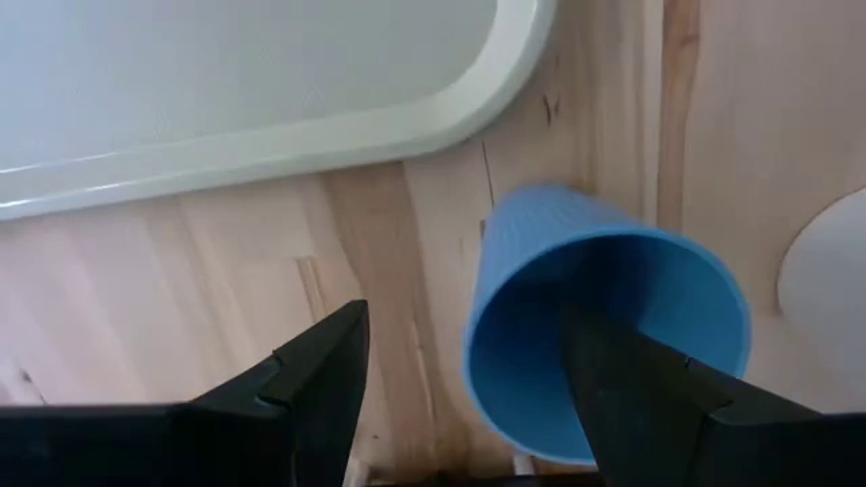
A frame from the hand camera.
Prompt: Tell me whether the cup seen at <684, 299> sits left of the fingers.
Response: No

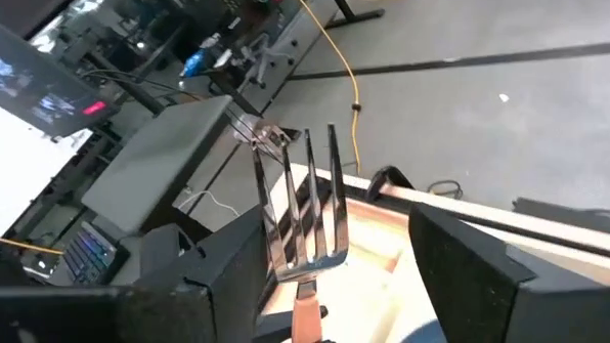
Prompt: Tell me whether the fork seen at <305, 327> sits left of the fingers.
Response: Yes

